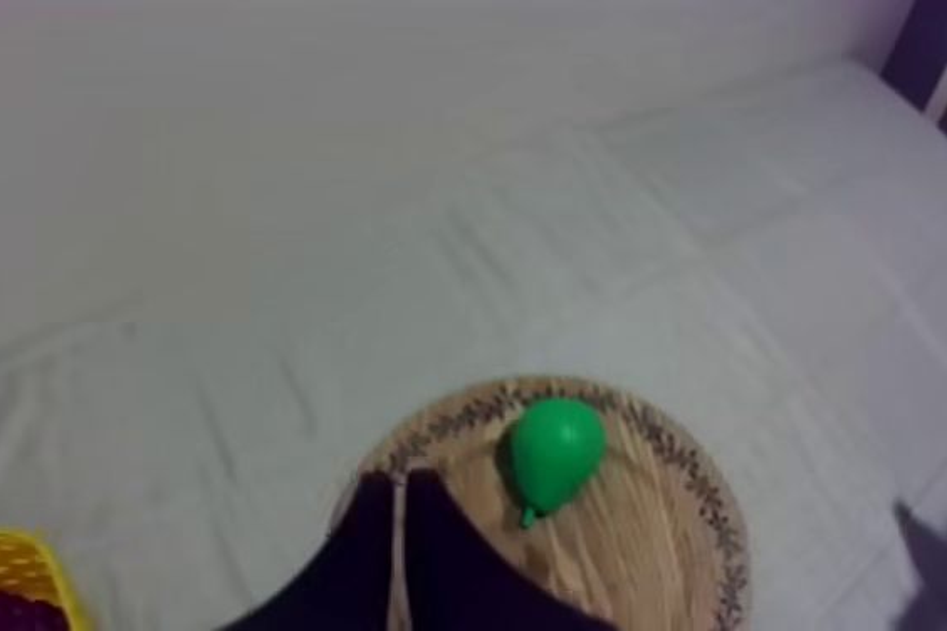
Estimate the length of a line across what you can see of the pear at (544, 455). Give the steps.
True size ≈ 7.5 cm
Endpoints: (510, 424), (580, 488)
Apparent size = sqrt((580 - 510)^2 + (488 - 424)^2) = 95 px
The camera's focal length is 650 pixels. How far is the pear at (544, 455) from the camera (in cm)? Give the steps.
Distance from the camera = focal length * true size / apparent size = 650 * 7.5 / 95 = 51.3 cm
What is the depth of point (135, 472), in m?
0.530
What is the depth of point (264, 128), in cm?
53.5
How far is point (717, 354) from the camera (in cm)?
56.6
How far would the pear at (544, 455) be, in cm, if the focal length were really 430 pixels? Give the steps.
Distance from the camera = focal length * true size / apparent size = 430 * 7.5 / 95 = 33.9 cm
